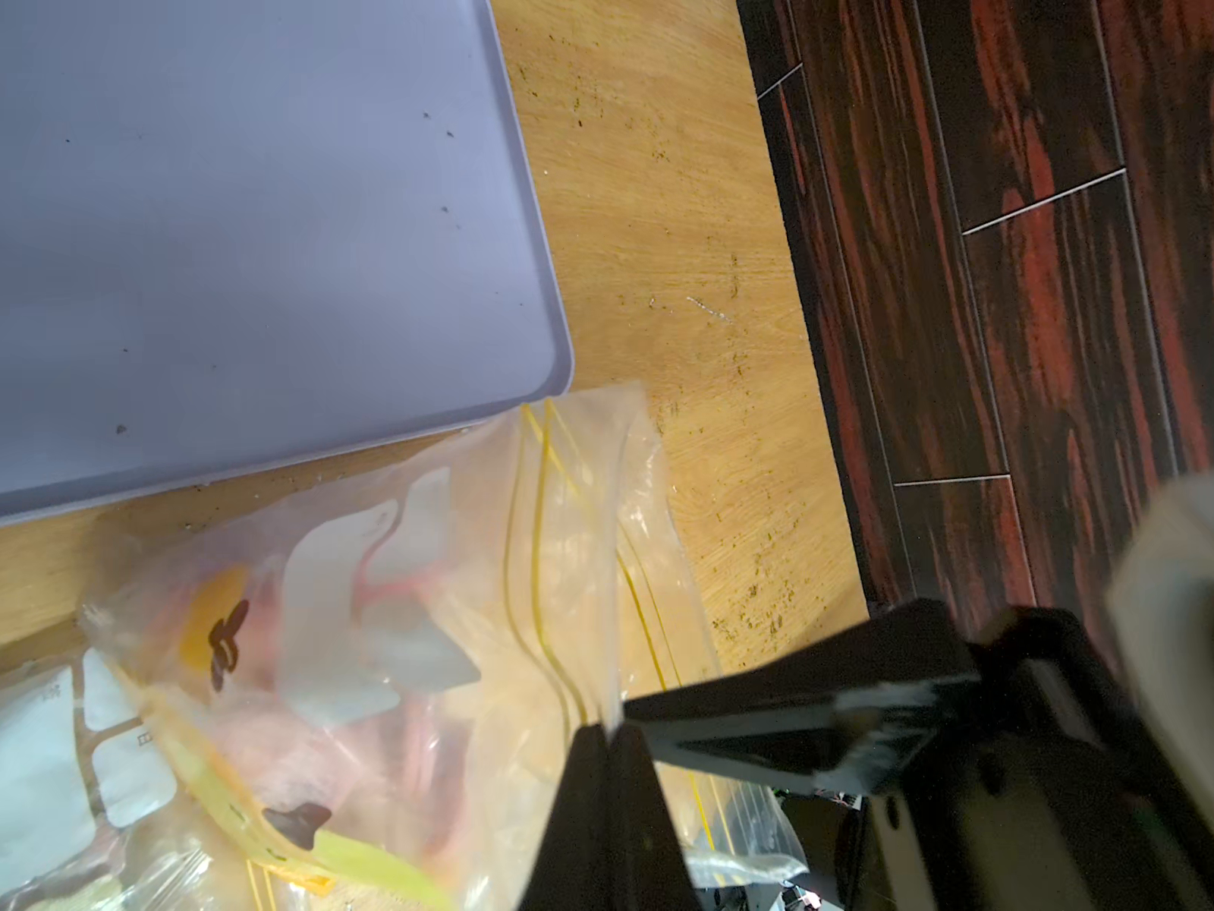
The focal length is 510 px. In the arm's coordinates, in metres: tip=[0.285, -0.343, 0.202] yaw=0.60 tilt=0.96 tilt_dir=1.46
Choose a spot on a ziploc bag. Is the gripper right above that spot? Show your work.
Ziploc bag: pixel (21, 805)
Where the gripper would land: (319, 646)
Offset right in the picture ≈ -0.084 m
Offset up in the picture ≈ -0.033 m
Picture right, in the arm's axes = (cos(yaw), sin(yaw)) = (cos(0.60), sin(0.60)) = (0.825, 0.565)
Picture up, in the arm's axes = (-sin(yaw), cos(yaw)) = (-0.565, 0.825)
Move = offset right × picture right + offset up × picture up = -0.084 × (0.825, 0.565) + (-0.033) × (-0.565, 0.825) = (-0.051, -0.075) m
Target = tip + move = (0.285, -0.343) + (-0.051, -0.075) = (0.234, -0.418) m
Distance to move = √((-0.051)² + (-0.075)²) = 0.091 m
Lined up (within 0.02 m)? 0.091 ≥ 0.02, so no
